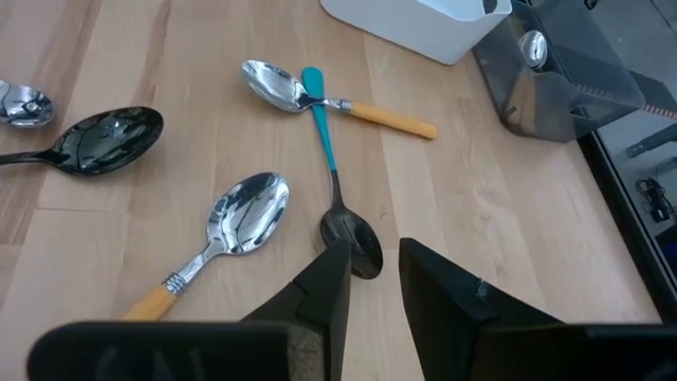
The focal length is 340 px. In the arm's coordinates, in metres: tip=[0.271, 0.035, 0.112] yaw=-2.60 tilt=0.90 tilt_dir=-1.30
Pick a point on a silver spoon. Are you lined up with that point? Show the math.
Silver spoon: at (26, 107)
Going straight down, the gripper lands at: (290, 314)
Offset right in the image ≈ -0.171 m
Offset up in the image ≈ 0.104 m
Image right, in the arm's axes = (cos(yaw), sin(yaw)) = (cos(-2.60), sin(-2.60)) = (-0.857, -0.516)
Image up, in the arm's axes = (-sin(yaw), cos(yaw)) = (0.516, -0.857)
Move = offset right × image right + offset up × image up = -0.171 × (-0.857, -0.516) + 0.104 × (0.516, -0.857) = (0.200, -0.001) m
Target = tip + move = (0.271, 0.035) + (0.200, -0.001) = (0.471, 0.034) m
Length of the move = √(0.200² + (-0.001)²) = 0.200 m
Lined up (within 0.02 m)? 0.200 ≥ 0.02, so no
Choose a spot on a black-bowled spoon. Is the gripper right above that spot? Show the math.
Black-bowled spoon: at (111, 138)
Going straight down, the gripper lands at: (290, 314)
Offset right in the image ≈ -0.120 m
Offset up in the image ≈ 0.089 m
Image right, in the arm's axes = (cos(yaw), sin(yaw)) = (cos(-2.60), sin(-2.60)) = (-0.857, -0.516)
Image up, in the arm's axes = (-sin(yaw), cos(yaw)) = (0.516, -0.857)
Move = offset right × image right + offset up × image up = -0.120 × (-0.857, -0.516) + 0.089 × (0.516, -0.857) = (0.149, -0.014) m
Target = tip + move = (0.271, 0.035) + (0.149, -0.014) = (0.420, 0.021) m
Length of the move = √(0.149² + (-0.014)²) = 0.150 m
Lined up (within 0.02 m)? 0.150 ≥ 0.02, so no
